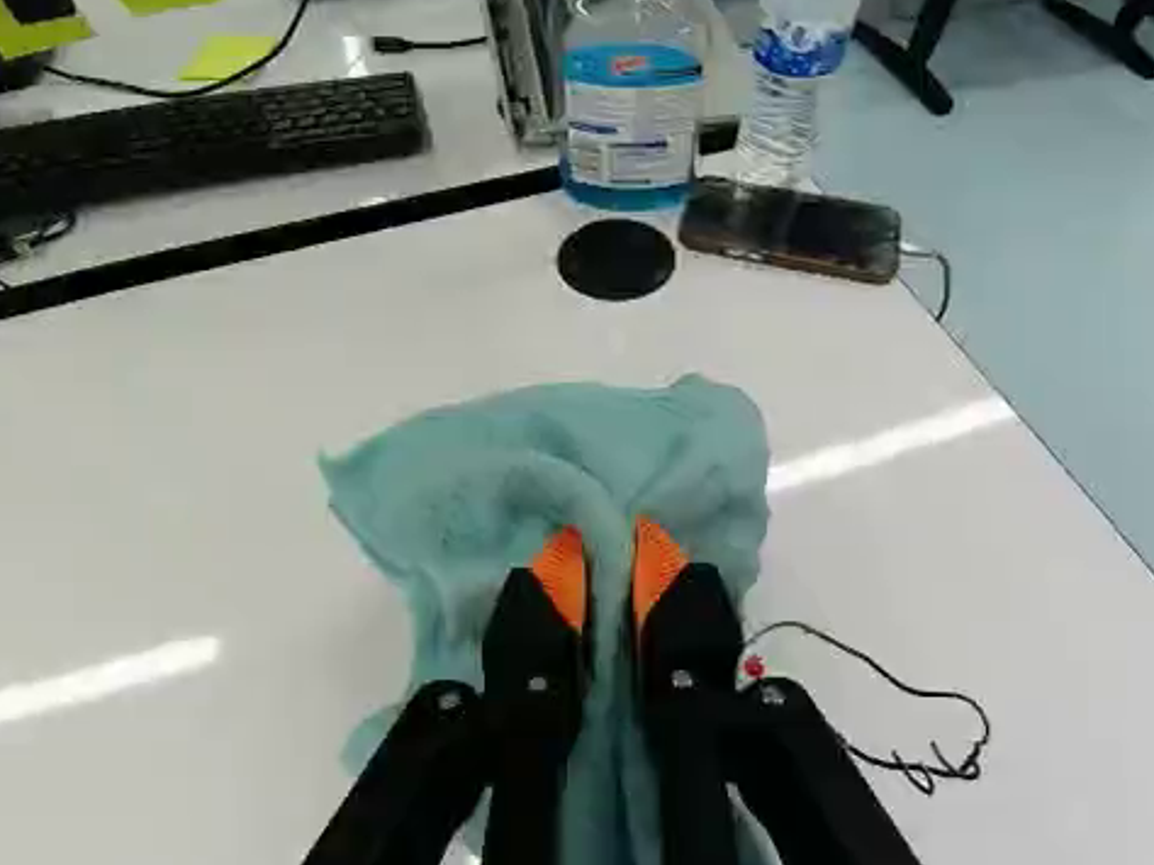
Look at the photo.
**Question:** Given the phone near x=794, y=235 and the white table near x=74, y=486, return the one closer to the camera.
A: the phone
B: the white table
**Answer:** B

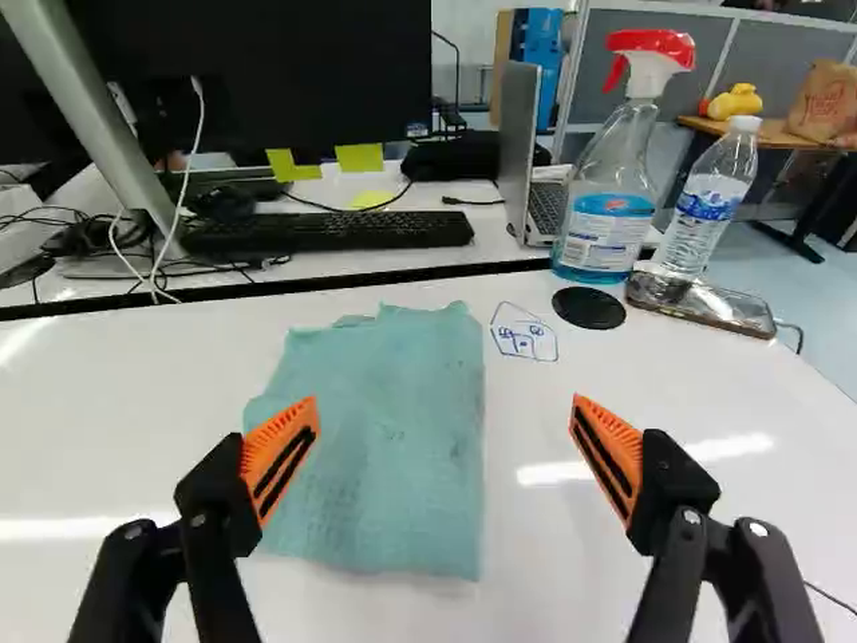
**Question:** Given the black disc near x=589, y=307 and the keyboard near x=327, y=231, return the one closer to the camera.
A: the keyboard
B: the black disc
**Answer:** B

